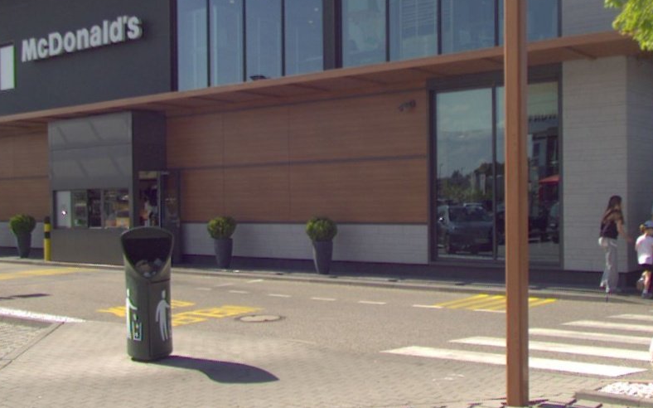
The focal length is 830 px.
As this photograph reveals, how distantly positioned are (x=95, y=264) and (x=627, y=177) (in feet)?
43.7

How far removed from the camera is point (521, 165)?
629cm

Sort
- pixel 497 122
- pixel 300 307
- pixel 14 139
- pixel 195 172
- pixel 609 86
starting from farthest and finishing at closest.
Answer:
pixel 14 139, pixel 195 172, pixel 497 122, pixel 609 86, pixel 300 307

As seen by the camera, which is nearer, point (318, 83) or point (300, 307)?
point (300, 307)

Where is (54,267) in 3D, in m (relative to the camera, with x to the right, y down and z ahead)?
(-7.39, 1.68, 22.10)

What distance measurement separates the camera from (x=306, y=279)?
17112 mm

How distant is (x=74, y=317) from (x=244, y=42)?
9.17 m

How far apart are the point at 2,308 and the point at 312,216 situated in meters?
7.06

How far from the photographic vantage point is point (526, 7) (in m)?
6.33

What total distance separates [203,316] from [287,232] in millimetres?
6403

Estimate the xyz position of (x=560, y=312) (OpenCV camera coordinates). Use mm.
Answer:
(3360, 1518, 12029)

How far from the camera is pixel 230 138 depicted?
19.8 m

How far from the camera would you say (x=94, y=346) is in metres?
9.34

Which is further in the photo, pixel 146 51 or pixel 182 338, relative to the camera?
pixel 146 51

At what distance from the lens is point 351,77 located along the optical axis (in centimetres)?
1607

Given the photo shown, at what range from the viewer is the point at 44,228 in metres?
22.6

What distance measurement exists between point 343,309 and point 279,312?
1.01m

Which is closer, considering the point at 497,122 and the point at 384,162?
the point at 497,122

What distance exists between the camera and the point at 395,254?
17015mm

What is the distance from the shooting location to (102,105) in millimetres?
22944

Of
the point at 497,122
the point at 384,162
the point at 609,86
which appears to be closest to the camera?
the point at 609,86

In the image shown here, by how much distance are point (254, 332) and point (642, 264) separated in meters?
6.36

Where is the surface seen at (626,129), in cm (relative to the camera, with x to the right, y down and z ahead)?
(507, -122, 1421)
